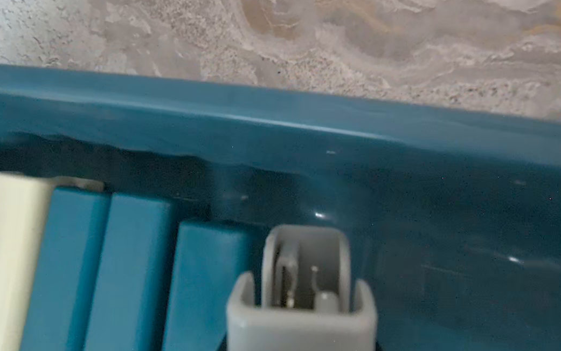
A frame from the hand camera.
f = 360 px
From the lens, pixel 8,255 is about 14.2 cm away.
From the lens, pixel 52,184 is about 14.0 cm away.
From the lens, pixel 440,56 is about 12.8 cm away.
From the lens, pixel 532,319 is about 11.3 cm away.
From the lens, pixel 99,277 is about 13.0 cm away.
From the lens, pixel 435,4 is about 12.9 cm away.
